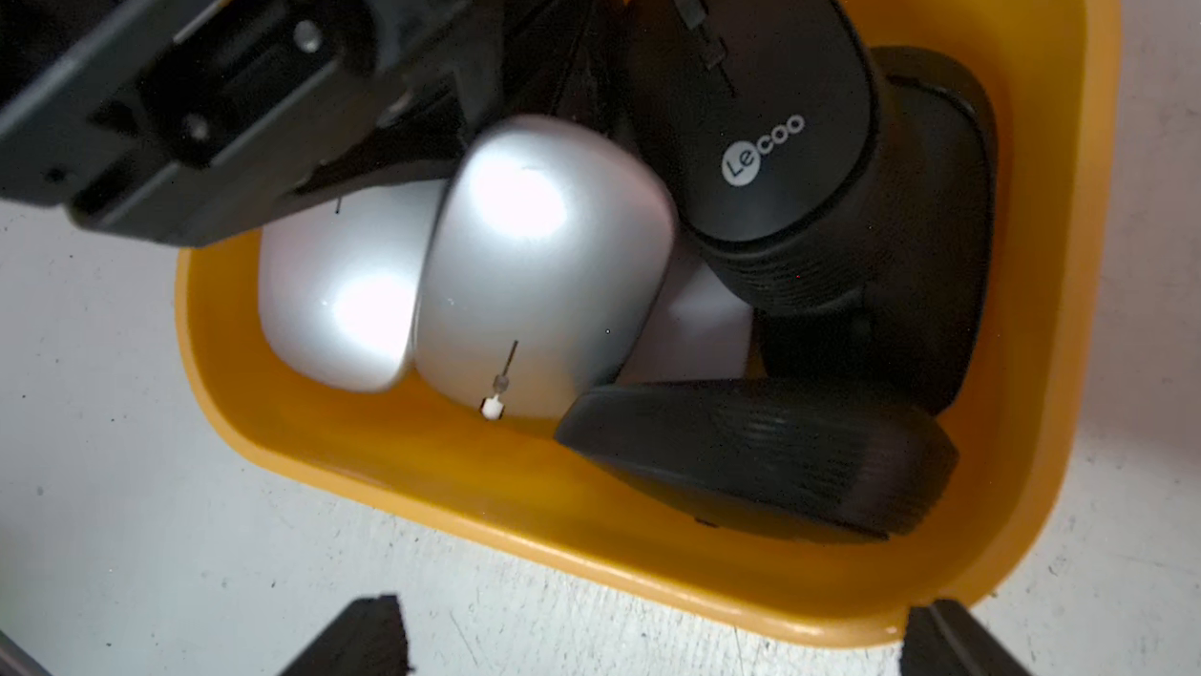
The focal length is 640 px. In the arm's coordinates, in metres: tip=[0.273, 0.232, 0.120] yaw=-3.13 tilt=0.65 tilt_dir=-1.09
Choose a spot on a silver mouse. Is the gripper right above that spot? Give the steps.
Silver mouse: at (554, 236)
Going straight down, the gripper lands at: (751, 534)
Error right in the image ≈ -0.046 m
Error up in the image ≈ 0.065 m
Image right, in the arm's axes = (cos(yaw), sin(yaw)) = (cos(-3.13), sin(-3.13)) = (-1.000, -0.012)
Image up, in the arm's axes = (-sin(yaw), cos(yaw)) = (0.012, -1.000)
Move = error right · image right + error up · image up = -0.046 · (-1.000, -0.012) + 0.065 · (0.012, -1.000) = (0.047, -0.064) m
Target = tip + move = (0.273, 0.232) + (0.047, -0.064) = (0.320, 0.168) m
Distance to move = √(0.047² + (-0.064)²) = 0.079 m
Lined up (within 0.02 m)? 0.079 ≥ 0.02, so no
